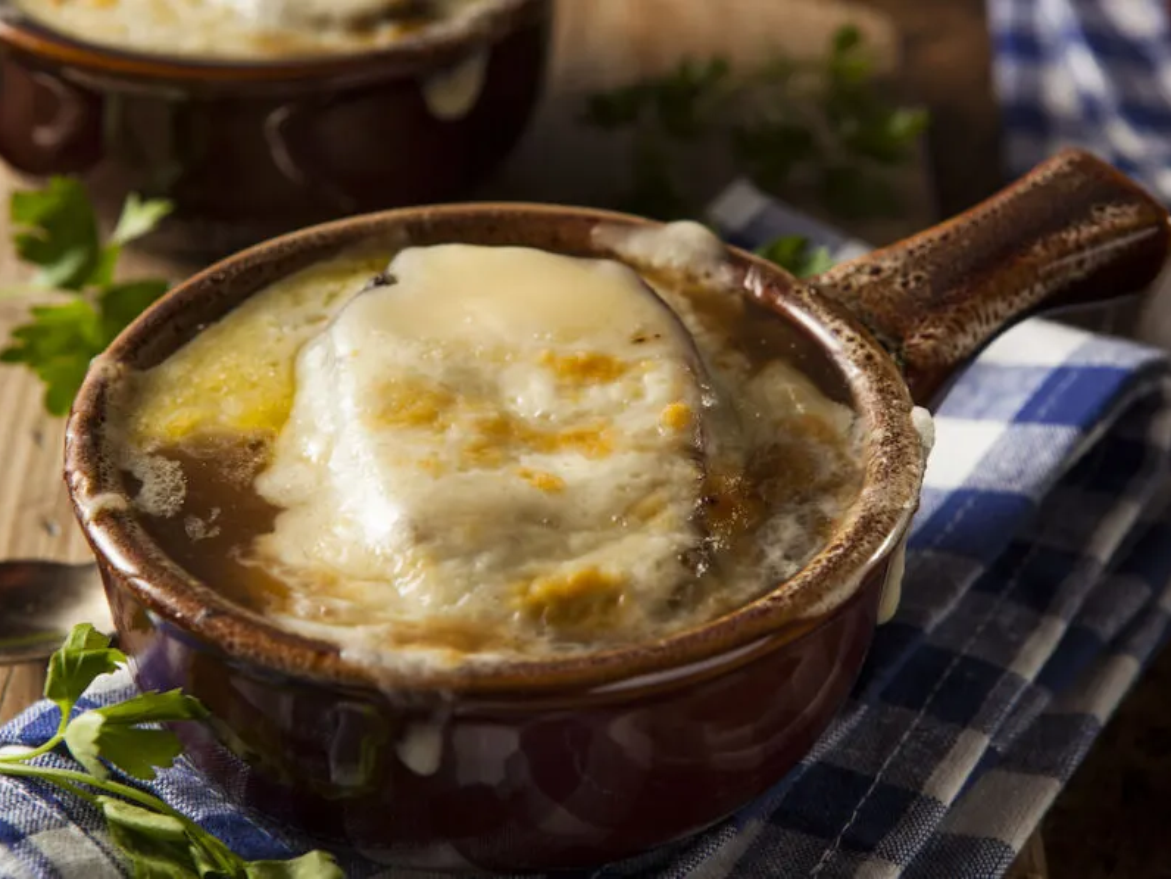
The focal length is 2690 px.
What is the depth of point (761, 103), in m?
0.624
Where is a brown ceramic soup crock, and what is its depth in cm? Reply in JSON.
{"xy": [609, 703], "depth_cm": 34.7}
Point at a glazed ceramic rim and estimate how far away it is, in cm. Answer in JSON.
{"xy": [505, 675], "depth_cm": 34.2}
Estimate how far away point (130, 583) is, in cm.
35.8
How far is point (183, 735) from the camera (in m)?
0.371
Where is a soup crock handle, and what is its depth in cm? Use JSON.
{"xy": [1005, 264], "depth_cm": 42.8}
